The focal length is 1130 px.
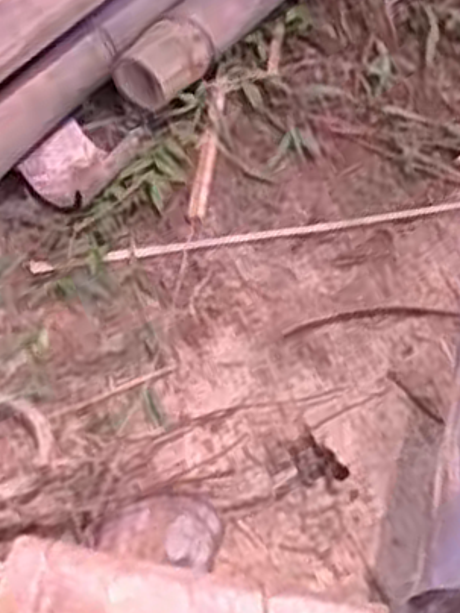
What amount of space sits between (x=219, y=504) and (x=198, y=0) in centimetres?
44.8

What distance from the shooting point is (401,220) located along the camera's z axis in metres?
0.931

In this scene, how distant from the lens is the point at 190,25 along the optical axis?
93.6 centimetres

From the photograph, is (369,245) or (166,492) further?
(369,245)

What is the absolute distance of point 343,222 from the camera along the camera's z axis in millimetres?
920

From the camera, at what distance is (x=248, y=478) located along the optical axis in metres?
0.765

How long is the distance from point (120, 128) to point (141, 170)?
0.240 feet

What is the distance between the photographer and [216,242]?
0.888 meters

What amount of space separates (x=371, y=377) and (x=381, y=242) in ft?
0.430

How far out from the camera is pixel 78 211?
859 millimetres

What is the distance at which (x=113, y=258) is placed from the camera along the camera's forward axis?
2.807 ft

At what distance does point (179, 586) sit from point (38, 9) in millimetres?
452

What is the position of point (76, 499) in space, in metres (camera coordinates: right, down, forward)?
(-0.097, 0.120, 0.730)

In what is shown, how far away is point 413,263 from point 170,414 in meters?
0.245

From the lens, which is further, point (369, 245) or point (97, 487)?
point (369, 245)

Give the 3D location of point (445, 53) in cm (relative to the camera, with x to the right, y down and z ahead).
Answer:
(20.1, -23.5, 104.1)

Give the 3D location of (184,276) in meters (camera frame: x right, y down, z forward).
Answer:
(-0.035, -0.023, 0.862)

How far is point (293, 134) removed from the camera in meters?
0.953

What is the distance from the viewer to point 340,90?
993 millimetres

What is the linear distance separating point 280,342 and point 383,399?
3.34 inches
